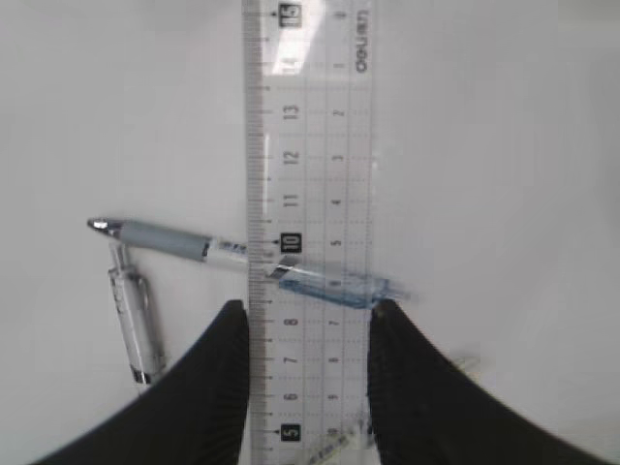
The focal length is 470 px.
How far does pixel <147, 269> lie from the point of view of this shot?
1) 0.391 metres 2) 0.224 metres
2
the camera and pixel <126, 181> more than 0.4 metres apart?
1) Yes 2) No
2
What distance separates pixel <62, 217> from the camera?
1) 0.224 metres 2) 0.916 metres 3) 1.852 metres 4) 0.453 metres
1
